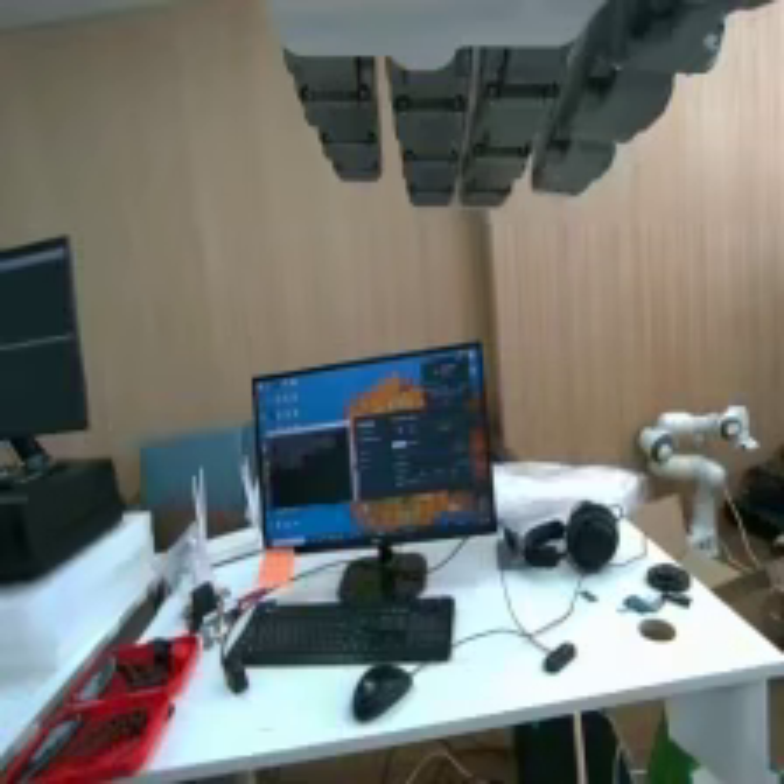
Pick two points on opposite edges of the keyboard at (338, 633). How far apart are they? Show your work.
Physical size ≈ 43.1 cm
Edge pixels: (239, 637), (449, 630)
Size in the image = √((449 - 239)² + (637 - 630)²) = 210 px
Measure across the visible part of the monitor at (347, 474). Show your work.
Physical size ≈ 53.0 cm
Edge pixels: (259, 482), (486, 463)
Size in the image = √((486 - 259)² + (482 - 463)²) = 228 px
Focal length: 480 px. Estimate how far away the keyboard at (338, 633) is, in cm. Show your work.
Distance = focal length · physical size / size in the image = 480 · 43.1 / 210 = 98.5 cm
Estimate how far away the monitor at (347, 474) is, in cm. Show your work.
Distance = focal length · physical size / size in the image = 480 · 53.0 / 228 = 111.6 cm
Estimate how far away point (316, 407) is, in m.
1.121
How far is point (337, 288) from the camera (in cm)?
267.8
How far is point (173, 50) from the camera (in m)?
2.529
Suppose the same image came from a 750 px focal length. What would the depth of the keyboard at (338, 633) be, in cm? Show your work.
Distance = focal length · physical size / size in the image = 750 · 43.1 / 210 = 153.9 cm
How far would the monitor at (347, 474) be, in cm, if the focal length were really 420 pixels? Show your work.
Distance = focal length · physical size / size in the image = 420 · 53.0 / 228 = 97.6 cm
